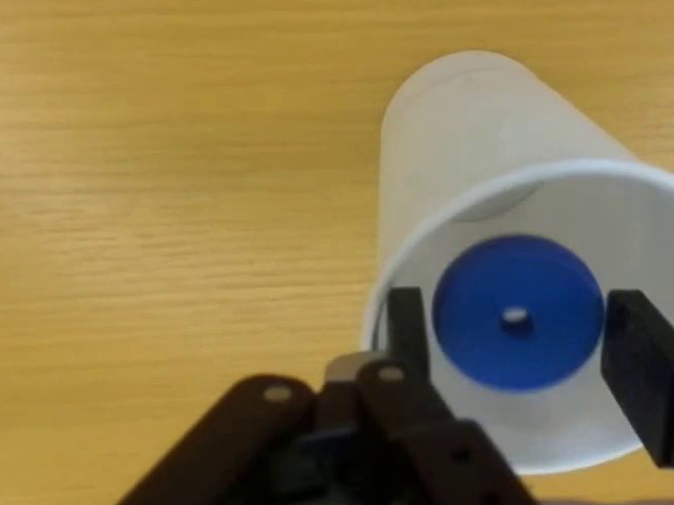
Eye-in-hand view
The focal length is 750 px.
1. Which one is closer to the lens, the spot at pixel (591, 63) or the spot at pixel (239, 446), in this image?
the spot at pixel (239, 446)
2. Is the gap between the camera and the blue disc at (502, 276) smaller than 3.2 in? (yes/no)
no
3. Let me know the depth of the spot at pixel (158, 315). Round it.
~11 in
